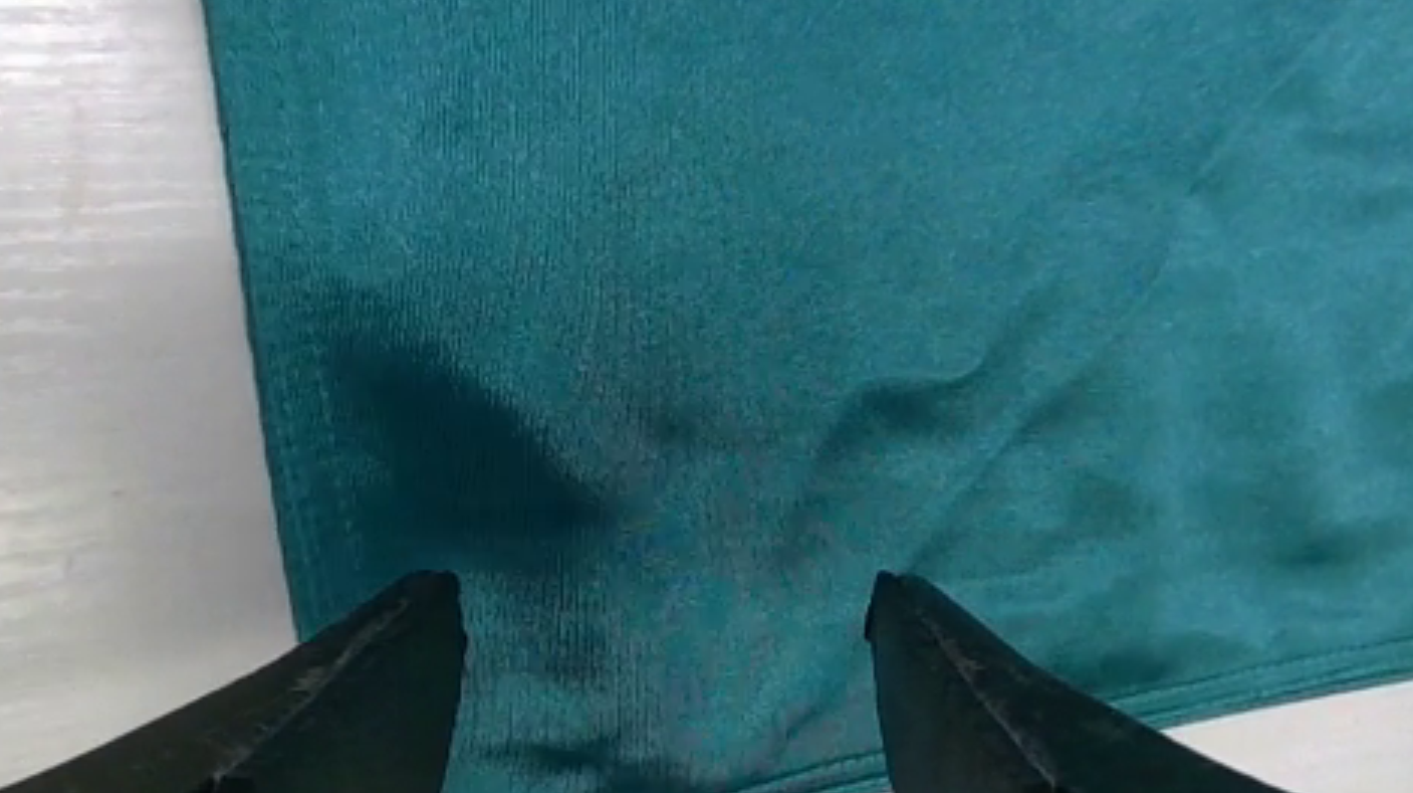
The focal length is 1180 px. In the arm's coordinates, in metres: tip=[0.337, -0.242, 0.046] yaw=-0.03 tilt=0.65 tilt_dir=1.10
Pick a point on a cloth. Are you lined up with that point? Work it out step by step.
Cloth: at (1052, 170)
Where the gripper would land if it went straight down: (604, 510)
Gap right in the picture ≈ 0.073 m
Gap up in the picture ≈ 0.048 m
Picture right, in the arm's axes = (cos(yaw), sin(yaw)) = (cos(-0.03), sin(-0.03)) = (1.000, -0.030)
Picture up, in the arm's axes = (-sin(yaw), cos(yaw)) = (0.030, 1.000)
Move = gap right × picture right + gap up × picture up = 0.073 × (1.000, -0.030) + 0.048 × (0.030, 1.000) = (0.074, 0.046) m
Target = tip + move = (0.337, -0.242) + (0.074, 0.046) = (0.411, -0.196) m
Distance to move = √(0.074² + 0.046²) = 0.087 m
Lined up (within 0.02 m)? 0.087 ≥ 0.02, so no
